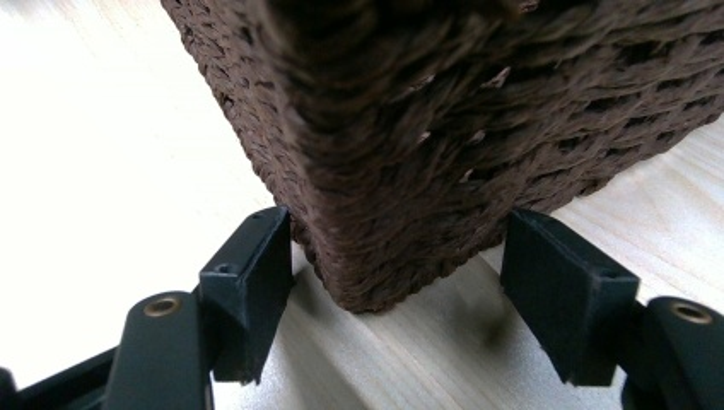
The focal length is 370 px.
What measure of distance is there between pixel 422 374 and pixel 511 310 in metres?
0.03

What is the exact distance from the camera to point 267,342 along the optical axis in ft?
0.24

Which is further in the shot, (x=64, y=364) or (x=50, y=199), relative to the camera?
(x=50, y=199)

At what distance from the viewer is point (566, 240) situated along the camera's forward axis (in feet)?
0.23

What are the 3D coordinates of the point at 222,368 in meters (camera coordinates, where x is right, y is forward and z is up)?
(-0.023, 0.062, -0.028)

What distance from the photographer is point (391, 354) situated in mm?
95

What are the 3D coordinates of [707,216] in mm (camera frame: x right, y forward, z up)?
(107, 114, -4)

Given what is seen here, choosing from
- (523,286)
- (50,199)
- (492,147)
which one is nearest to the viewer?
(492,147)

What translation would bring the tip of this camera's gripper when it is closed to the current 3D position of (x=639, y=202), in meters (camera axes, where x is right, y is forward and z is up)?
(0.079, 0.004, 0.007)

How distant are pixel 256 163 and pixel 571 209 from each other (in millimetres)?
94

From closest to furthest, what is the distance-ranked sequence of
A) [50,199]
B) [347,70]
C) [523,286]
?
[347,70], [523,286], [50,199]

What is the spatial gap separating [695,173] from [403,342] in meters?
0.11

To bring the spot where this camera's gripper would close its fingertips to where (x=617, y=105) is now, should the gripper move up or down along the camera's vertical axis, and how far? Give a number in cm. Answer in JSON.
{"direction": "up", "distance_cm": 2.4}

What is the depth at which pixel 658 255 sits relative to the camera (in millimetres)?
108

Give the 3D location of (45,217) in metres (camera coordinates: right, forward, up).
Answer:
(-0.101, 0.117, -0.004)

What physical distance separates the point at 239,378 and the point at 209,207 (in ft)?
0.22

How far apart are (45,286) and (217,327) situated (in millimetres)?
81

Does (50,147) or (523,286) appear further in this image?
(50,147)

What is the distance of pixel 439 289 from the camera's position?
103 millimetres

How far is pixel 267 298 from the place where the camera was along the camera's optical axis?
0.07 meters

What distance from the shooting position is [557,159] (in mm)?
73

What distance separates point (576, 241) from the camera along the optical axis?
0.07m

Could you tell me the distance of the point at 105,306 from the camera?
102 millimetres

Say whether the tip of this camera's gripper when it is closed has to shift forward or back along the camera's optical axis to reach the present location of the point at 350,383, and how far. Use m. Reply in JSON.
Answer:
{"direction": "back", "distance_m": 0.021}

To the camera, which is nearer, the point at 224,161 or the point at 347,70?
the point at 347,70

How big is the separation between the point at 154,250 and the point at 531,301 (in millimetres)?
103

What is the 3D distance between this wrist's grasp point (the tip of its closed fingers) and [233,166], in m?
0.06
